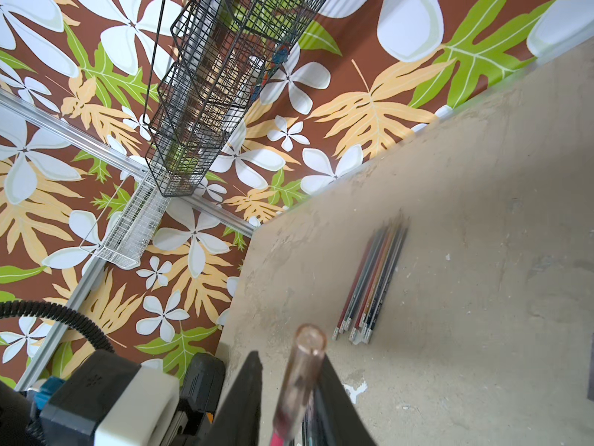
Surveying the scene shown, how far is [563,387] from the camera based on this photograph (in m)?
0.21

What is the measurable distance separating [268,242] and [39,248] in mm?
614

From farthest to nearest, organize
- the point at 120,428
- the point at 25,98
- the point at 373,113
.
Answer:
the point at 25,98 → the point at 373,113 → the point at 120,428

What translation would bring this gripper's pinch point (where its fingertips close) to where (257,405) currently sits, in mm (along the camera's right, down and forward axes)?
(-8, 1, -20)

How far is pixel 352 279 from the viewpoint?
43.9cm

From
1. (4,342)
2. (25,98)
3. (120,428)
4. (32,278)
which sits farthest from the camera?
(25,98)

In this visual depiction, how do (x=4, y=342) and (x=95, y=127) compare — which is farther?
(x=95, y=127)

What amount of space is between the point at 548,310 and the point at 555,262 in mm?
43

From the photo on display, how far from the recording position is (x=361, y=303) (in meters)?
0.40

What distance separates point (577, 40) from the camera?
1.062ft

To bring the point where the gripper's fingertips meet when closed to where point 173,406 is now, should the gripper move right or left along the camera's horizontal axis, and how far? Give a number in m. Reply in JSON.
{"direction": "left", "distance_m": 0.059}

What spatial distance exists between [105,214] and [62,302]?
246 millimetres

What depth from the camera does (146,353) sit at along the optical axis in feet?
2.34

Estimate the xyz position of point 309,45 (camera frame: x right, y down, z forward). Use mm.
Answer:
(20, -270, 408)

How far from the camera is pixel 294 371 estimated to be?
0.07 m

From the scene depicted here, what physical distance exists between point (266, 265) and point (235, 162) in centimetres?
29.3

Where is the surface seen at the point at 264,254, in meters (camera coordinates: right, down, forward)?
(-0.104, 0.091, 0.789)

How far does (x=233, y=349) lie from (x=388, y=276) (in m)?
0.50

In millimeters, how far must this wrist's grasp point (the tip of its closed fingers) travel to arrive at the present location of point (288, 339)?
450

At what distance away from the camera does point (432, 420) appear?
0.27 meters

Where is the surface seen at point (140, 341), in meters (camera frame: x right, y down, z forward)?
(-0.462, 0.324, 0.712)

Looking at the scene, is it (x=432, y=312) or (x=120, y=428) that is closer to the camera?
(x=120, y=428)

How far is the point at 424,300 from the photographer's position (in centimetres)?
32.7

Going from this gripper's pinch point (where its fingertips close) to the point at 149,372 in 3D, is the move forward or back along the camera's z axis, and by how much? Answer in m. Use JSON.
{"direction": "forward", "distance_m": 0.026}

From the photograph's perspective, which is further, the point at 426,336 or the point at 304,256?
the point at 304,256

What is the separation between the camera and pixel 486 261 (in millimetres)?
290

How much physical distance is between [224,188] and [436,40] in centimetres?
65.0
